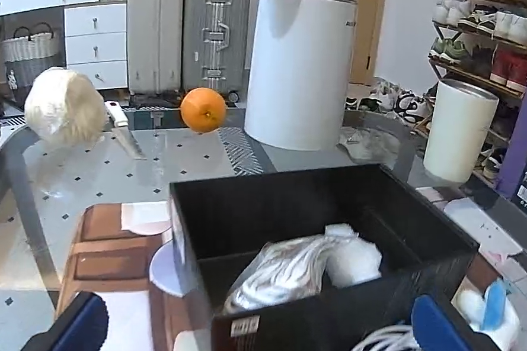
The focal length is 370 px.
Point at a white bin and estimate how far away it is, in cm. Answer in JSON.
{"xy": [304, 41], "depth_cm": 42.5}
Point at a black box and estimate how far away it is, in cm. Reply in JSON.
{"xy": [222, 220], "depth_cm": 26.3}
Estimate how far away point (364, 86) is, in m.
2.612
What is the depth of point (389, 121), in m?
0.655
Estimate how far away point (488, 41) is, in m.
1.426
